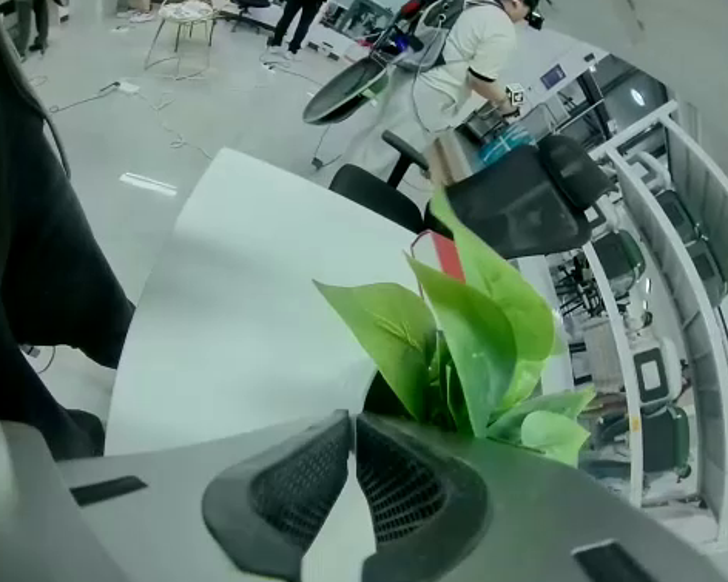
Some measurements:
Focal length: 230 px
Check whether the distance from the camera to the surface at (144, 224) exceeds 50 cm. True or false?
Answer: true
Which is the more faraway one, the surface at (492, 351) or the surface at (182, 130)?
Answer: the surface at (182, 130)
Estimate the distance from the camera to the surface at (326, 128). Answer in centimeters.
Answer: roughly 180.4 cm
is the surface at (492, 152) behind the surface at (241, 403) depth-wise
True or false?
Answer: true
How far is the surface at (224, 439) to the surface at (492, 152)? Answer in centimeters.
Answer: roughly 476.1 cm
